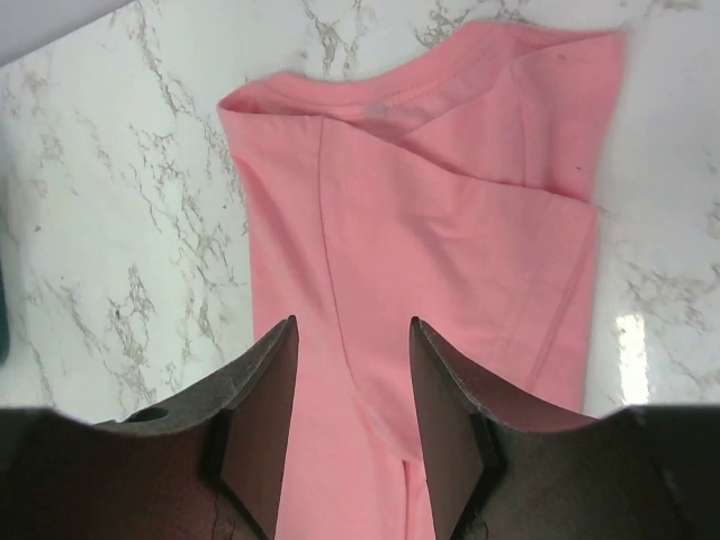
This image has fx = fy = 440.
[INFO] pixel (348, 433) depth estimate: 313 mm
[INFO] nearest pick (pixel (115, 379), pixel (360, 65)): Pixel (360, 65)
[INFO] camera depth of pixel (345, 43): 283 mm
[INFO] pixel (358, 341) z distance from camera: 301 mm
